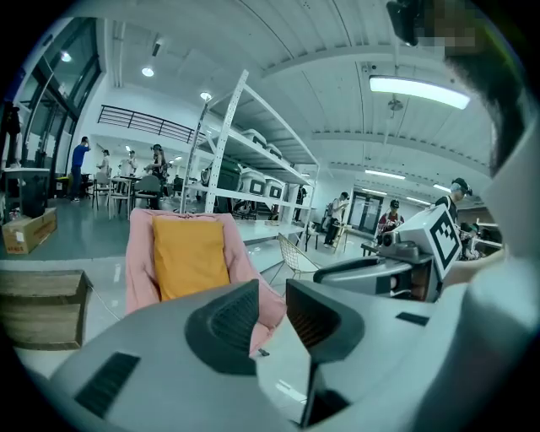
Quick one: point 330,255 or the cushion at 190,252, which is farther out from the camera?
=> point 330,255
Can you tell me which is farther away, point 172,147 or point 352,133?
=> point 172,147
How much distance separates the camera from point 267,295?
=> 0.55 meters
